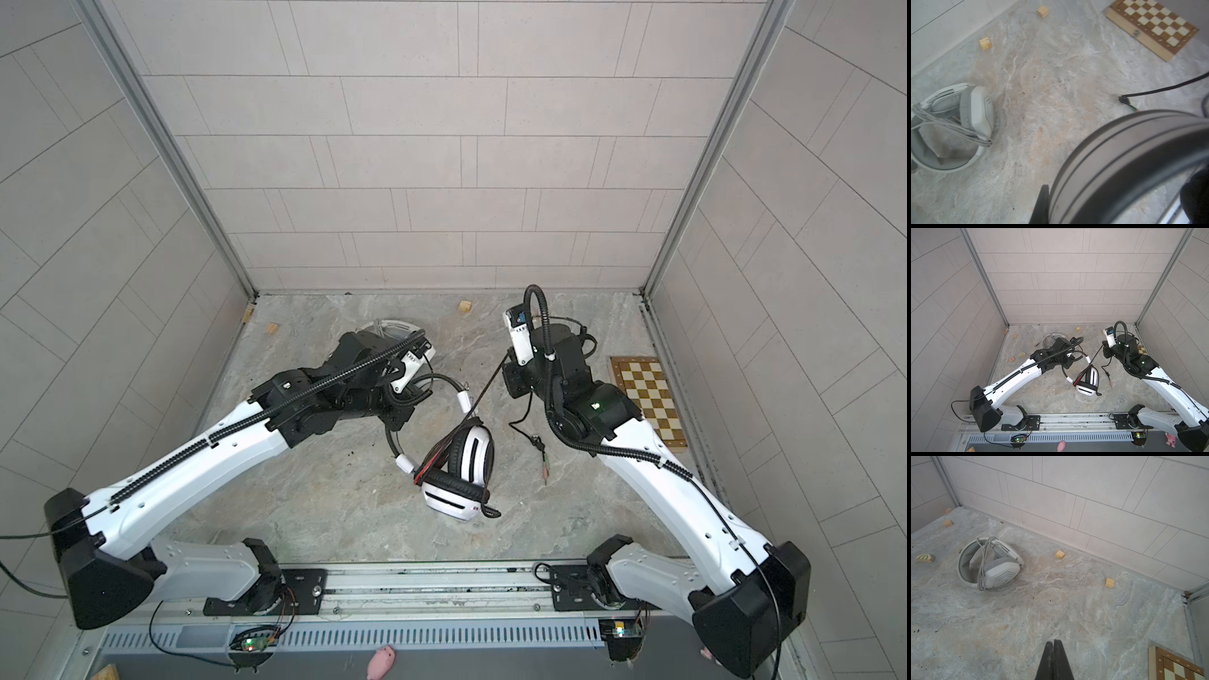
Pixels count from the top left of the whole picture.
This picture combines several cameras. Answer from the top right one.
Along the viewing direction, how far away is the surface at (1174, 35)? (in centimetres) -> 41.1 cm.
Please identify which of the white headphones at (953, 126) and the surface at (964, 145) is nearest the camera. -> The white headphones at (953, 126).
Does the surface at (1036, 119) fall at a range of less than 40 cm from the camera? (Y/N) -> Y.
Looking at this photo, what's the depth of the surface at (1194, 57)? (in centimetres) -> 42.7 cm.
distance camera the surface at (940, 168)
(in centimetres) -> 24.9 cm.
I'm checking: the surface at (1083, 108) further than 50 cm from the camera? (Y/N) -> N.
